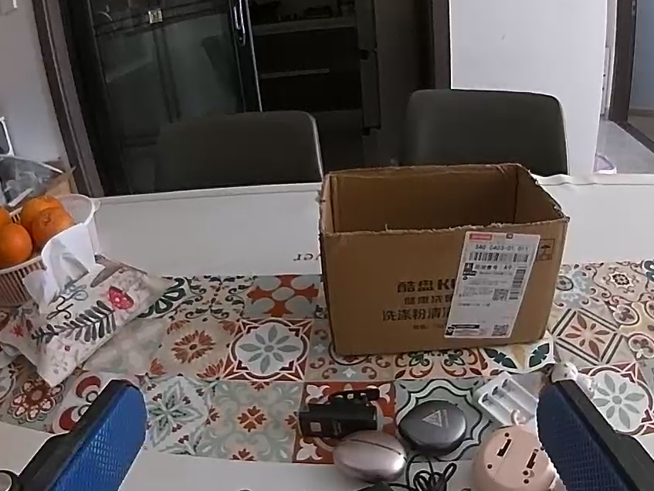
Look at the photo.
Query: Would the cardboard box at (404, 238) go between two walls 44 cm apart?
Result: Yes.
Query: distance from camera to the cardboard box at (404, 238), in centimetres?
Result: 42.9 cm or so.
